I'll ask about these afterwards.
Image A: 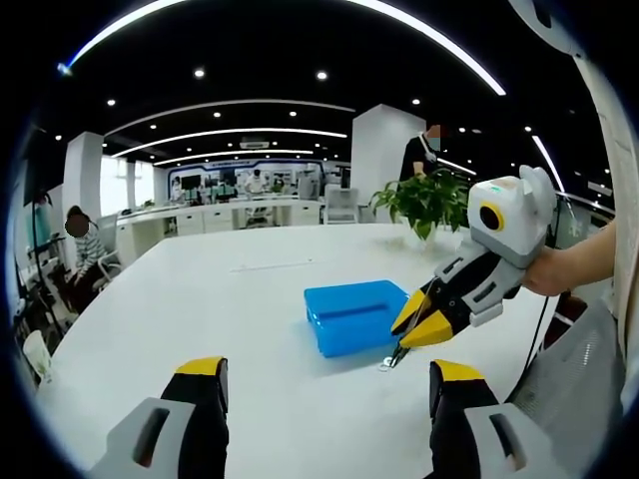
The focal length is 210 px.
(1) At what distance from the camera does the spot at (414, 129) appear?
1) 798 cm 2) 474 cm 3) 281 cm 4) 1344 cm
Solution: 3
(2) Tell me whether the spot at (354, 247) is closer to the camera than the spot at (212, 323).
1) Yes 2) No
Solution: 2
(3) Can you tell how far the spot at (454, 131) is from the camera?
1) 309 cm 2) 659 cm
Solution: 1
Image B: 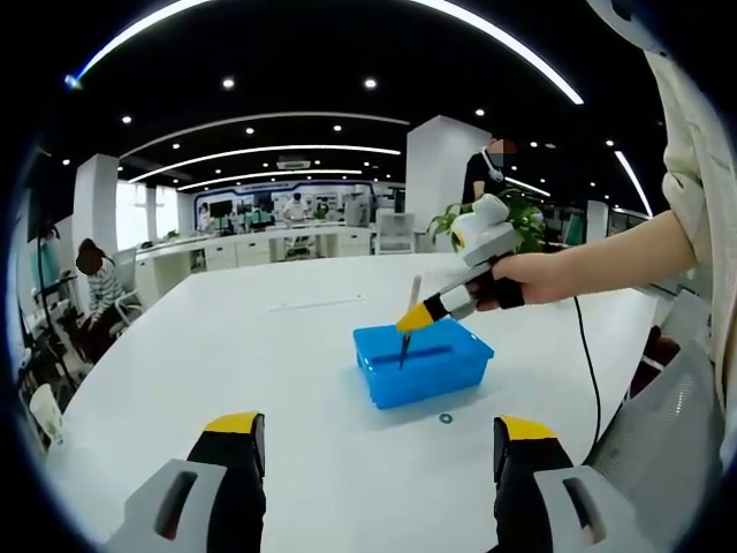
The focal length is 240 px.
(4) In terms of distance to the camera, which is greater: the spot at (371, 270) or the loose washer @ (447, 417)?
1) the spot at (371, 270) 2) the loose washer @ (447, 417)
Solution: 1
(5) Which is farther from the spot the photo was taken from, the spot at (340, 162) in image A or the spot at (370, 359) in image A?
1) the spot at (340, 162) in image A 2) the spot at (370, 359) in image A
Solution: 1
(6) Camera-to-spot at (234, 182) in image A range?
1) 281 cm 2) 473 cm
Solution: 2
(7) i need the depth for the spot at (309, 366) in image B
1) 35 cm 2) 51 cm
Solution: 1
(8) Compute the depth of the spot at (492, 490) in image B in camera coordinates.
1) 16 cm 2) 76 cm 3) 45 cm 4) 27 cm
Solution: 1
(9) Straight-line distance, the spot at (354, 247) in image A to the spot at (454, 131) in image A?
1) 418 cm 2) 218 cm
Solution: 1
